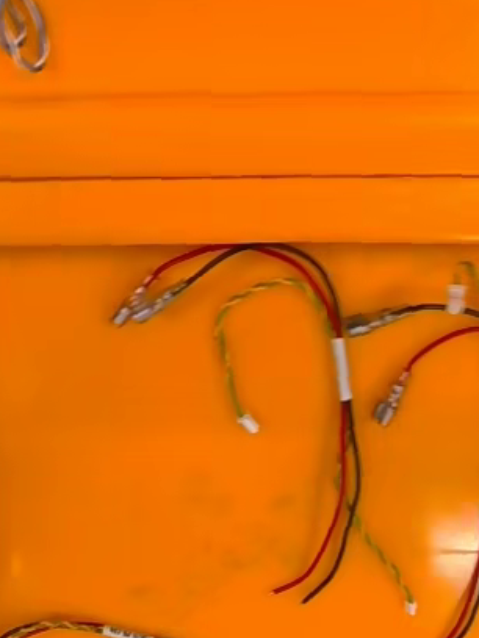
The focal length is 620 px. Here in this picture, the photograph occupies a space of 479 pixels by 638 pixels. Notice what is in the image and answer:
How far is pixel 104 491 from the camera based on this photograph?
0.24 metres

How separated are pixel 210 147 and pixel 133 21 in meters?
0.07

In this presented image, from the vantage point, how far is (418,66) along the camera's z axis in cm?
20.2

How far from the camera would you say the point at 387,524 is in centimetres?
25.1

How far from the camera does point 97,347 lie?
22.1 cm

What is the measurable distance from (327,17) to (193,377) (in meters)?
0.12

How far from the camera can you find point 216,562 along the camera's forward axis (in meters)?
0.25

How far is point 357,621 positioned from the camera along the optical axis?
0.872ft

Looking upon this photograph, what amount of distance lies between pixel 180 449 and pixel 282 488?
44mm

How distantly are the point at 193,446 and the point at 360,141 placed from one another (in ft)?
0.44

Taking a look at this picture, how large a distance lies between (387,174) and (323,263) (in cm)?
7.1

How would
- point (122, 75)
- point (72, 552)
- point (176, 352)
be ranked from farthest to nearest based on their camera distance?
point (72, 552) → point (176, 352) → point (122, 75)

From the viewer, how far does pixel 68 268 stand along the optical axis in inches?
8.36

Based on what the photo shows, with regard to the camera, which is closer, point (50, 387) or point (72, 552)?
point (50, 387)

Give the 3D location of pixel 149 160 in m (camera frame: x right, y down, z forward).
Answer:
(-0.021, -0.036, 0.143)

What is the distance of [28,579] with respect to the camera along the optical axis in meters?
0.25

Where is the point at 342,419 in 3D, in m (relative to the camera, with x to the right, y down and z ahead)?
(0.038, 0.038, 0.232)

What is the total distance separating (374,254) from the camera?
0.22 m

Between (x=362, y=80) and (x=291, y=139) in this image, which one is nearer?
(x=291, y=139)

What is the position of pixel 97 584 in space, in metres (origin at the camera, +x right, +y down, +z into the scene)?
(-0.060, 0.114, 0.252)

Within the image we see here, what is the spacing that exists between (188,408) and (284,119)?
12.1 cm

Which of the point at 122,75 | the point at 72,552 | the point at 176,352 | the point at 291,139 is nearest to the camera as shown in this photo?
the point at 291,139
